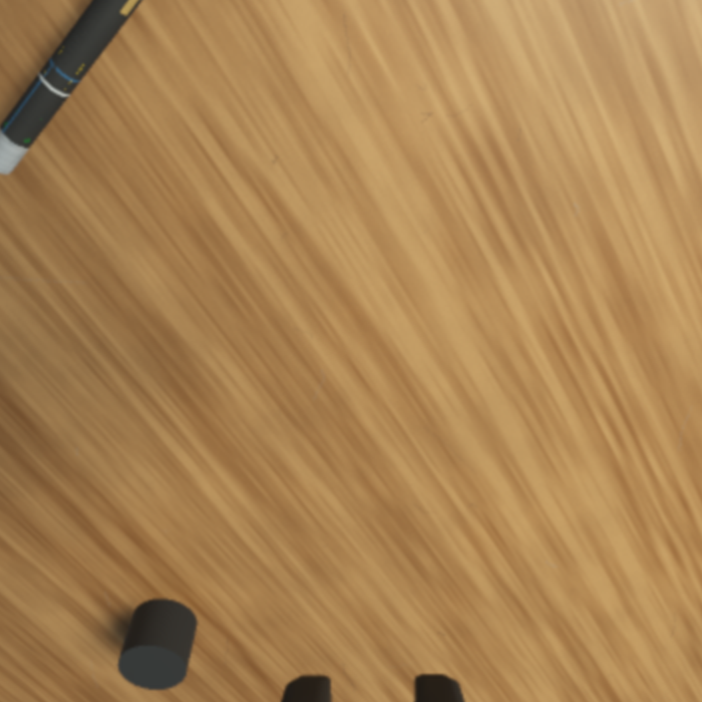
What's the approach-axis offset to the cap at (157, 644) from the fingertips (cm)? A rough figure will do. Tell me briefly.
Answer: About 17 cm, forward only.
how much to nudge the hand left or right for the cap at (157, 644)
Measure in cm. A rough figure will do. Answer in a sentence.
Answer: It's 9 cm left.
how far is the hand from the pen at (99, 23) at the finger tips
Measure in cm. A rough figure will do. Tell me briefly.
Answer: My estimate: 20 cm.
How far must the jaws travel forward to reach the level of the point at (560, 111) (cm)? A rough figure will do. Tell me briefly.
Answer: Looks like 19 cm.
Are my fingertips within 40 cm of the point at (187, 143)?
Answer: Yes.
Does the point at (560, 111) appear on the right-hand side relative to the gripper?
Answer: Yes.
